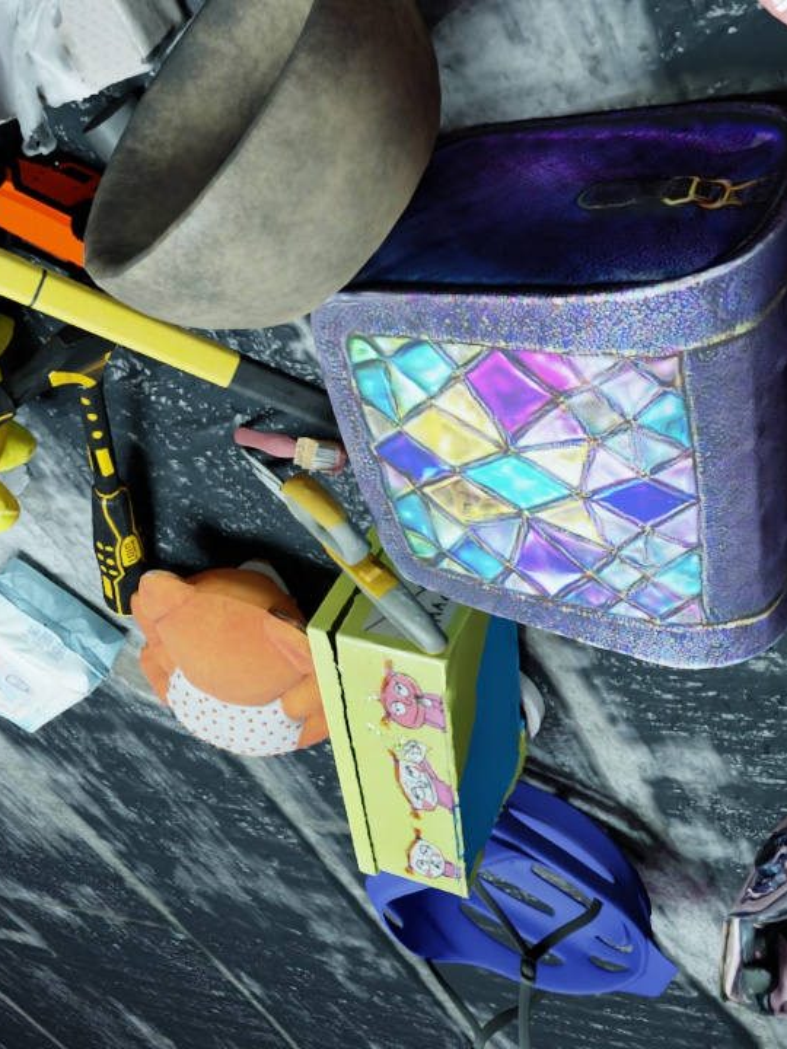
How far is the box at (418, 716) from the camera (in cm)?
78.4
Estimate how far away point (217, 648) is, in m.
0.840
